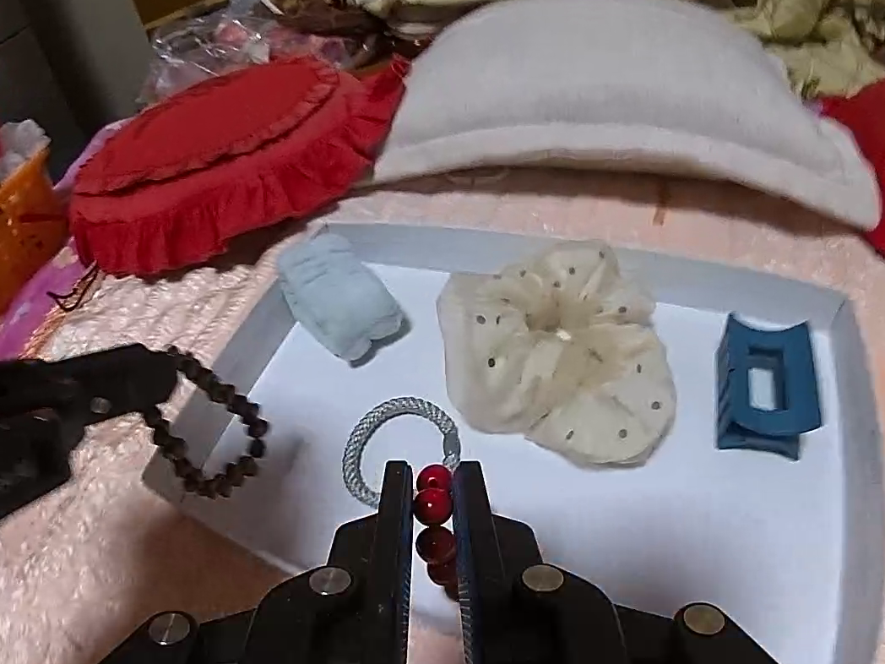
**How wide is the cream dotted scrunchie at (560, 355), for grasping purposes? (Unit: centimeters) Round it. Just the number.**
10

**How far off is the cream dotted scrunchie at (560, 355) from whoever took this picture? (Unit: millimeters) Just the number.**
232

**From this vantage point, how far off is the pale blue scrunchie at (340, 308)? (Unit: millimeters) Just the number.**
279

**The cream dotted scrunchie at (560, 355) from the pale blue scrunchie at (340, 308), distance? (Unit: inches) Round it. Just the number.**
5

